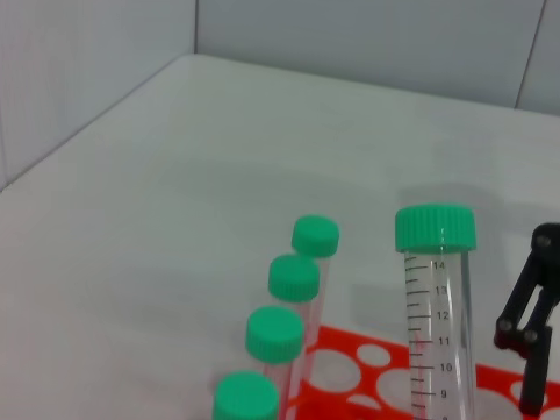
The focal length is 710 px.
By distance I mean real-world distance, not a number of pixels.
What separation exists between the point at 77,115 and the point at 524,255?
0.383 meters

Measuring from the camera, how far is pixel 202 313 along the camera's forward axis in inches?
16.99

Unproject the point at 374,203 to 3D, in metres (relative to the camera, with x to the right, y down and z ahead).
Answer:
(0.077, -0.006, 0.573)

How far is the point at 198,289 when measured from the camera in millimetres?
451

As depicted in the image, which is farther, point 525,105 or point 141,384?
point 525,105

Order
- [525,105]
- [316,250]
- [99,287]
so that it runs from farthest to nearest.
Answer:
1. [525,105]
2. [99,287]
3. [316,250]

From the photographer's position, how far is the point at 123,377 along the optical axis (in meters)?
0.380

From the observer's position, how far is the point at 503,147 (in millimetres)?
695

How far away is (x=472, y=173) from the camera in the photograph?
2.087ft

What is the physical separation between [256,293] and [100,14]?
300mm

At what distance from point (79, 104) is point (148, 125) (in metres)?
0.067

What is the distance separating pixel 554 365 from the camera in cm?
42.8

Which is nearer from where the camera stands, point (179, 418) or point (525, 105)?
point (179, 418)

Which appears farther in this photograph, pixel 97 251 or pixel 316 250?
pixel 97 251

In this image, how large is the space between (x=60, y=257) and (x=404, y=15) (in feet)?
1.578

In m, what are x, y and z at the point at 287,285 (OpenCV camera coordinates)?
(0.003, 0.030, 0.278)

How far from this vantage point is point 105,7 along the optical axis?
609mm

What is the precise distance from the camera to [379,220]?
1.805 ft

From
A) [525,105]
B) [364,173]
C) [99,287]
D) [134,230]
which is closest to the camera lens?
[99,287]

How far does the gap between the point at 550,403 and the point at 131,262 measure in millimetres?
266

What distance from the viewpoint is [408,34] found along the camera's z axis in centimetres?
78.0

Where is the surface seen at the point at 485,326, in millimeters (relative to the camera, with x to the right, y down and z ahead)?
(129, 73, 451)

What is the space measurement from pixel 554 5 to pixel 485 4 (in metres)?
0.069
